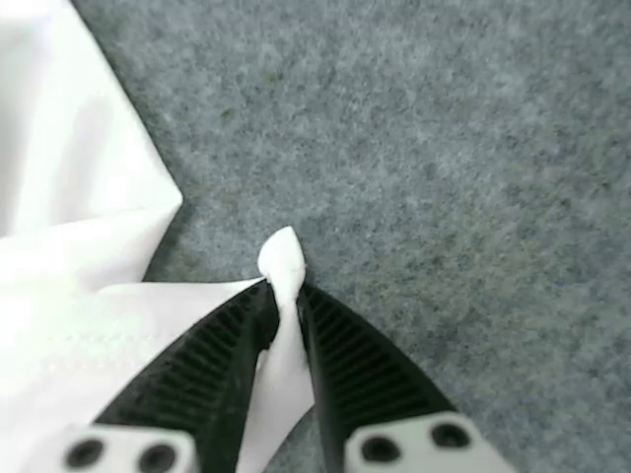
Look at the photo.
**Question:** What distance is the spot at (588, 378) from the camera at in cm? Roughly is fine. Write numbers in words.
**Answer:** fourteen centimetres

**Question:** What distance is the spot at (505, 246) from the camera at in cm? Roughly is fine. Write numbers in words.
**Answer:** thirteen centimetres

**Question:** What distance is the spot at (570, 169) from the camera at in cm? Roughly is fine. Write numbers in words.
**Answer:** thirteen centimetres

**Question:** What distance is the spot at (511, 392) from the camera at in cm? Roughly is fine. Write numbers in words.
**Answer:** fourteen centimetres

